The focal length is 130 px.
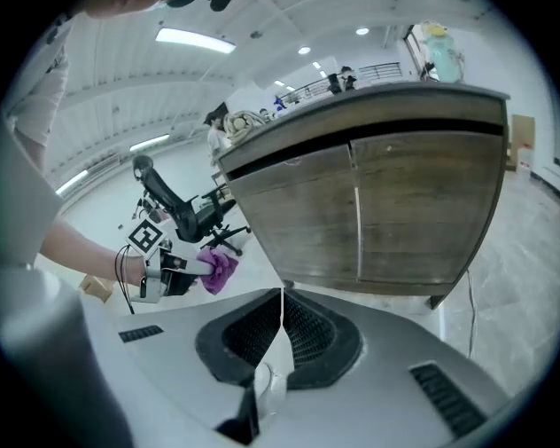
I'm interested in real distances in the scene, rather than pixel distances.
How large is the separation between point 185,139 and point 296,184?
5711mm

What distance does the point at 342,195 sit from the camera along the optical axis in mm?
297

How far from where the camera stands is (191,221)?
95.0 cm

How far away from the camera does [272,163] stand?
13.06 inches

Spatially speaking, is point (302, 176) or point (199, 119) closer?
point (302, 176)

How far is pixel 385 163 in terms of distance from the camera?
0.697 feet

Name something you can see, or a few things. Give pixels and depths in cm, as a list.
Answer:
- wooden cabinet doors [352, 218]: 31.9 cm

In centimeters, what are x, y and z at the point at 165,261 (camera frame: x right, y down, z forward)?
(-22.3, 7.3, 21.1)

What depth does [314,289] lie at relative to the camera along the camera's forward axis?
67.9cm

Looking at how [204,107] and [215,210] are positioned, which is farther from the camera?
[204,107]

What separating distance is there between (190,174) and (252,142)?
537.2cm

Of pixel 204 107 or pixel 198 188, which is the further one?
pixel 198 188

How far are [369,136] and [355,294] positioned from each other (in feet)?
2.215

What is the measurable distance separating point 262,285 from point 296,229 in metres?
0.611

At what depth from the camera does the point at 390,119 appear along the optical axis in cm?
16.0

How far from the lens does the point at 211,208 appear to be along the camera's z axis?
48.24 inches

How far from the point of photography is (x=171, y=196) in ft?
2.728

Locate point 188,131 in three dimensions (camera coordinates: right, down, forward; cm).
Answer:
(-315.2, -315.4, 355.1)
